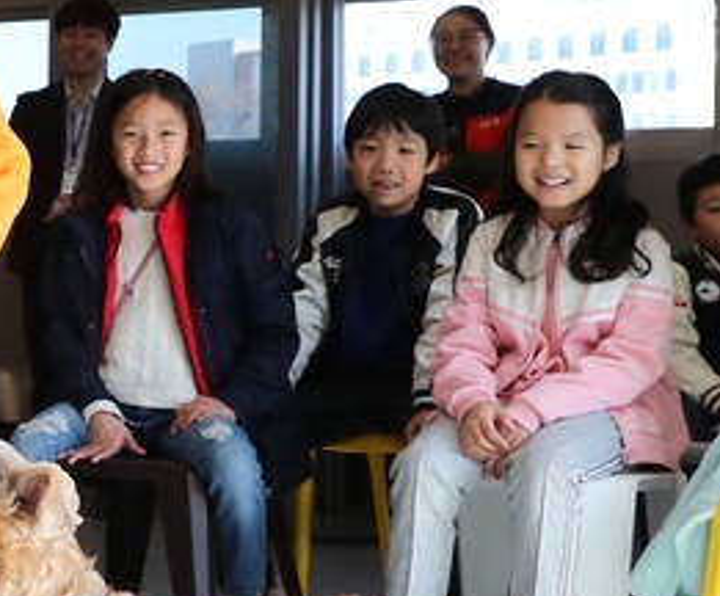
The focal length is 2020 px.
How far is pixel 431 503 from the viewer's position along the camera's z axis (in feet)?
12.3

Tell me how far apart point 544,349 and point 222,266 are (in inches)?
31.0

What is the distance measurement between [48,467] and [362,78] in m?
5.59

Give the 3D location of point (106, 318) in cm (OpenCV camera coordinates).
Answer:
(-54, 4, 432)

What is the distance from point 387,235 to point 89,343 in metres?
0.75

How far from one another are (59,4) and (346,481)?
2161mm

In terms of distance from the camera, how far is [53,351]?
14.1 feet

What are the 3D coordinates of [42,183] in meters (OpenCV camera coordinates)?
(-1.04, -0.37, 6.65)

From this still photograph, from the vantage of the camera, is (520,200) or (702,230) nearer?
(520,200)

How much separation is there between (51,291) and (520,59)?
3.29 m

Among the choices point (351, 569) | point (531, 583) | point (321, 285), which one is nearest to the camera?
point (531, 583)

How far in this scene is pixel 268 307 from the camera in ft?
14.1

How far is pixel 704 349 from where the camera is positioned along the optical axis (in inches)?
182

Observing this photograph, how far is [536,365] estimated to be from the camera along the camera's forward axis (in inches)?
152

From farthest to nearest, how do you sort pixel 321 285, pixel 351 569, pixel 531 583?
pixel 351 569 → pixel 321 285 → pixel 531 583

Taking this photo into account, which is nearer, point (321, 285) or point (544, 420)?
point (544, 420)

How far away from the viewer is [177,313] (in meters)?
4.28

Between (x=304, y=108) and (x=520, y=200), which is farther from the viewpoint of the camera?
(x=304, y=108)

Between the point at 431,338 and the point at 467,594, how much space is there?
1.89 ft

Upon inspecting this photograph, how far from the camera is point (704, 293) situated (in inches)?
183

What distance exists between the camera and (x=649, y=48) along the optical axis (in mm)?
7092

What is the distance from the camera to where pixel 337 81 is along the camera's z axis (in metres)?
7.51

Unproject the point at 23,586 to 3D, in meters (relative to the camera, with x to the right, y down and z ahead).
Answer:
(-0.35, 0.30, 2.10)
